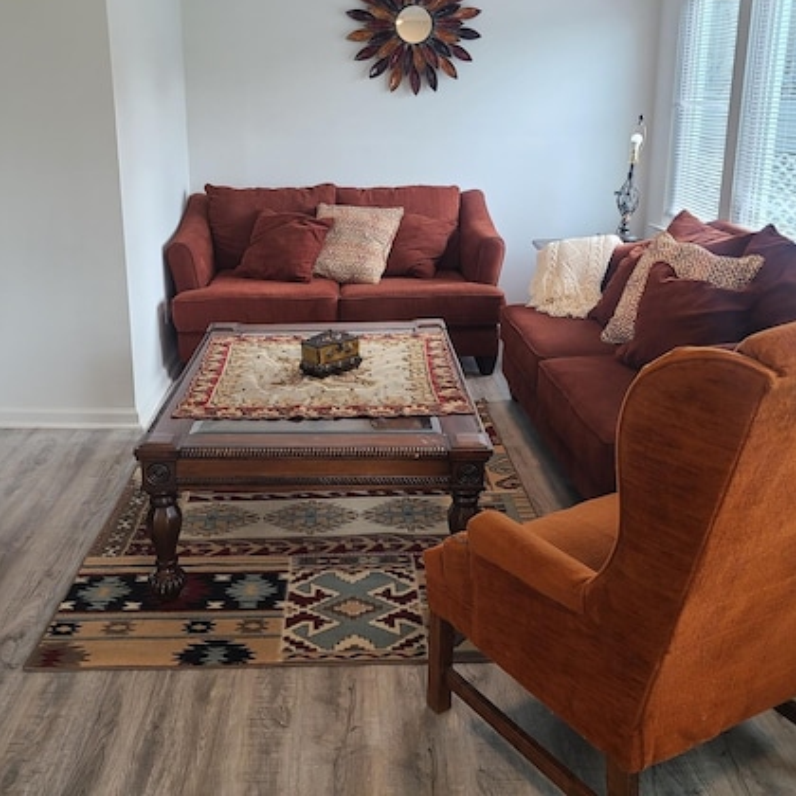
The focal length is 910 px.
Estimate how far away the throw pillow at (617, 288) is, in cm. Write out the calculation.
Opposite edges: (644, 240), (599, 328)
True span ≈ 42.5 cm
Apparent span = √((644 - 599)² + (328 - 240)²) = 99 px
Distance from the camera = focal length · true span / apparent span = 910 · 42.5 / 99 = 390.7 cm
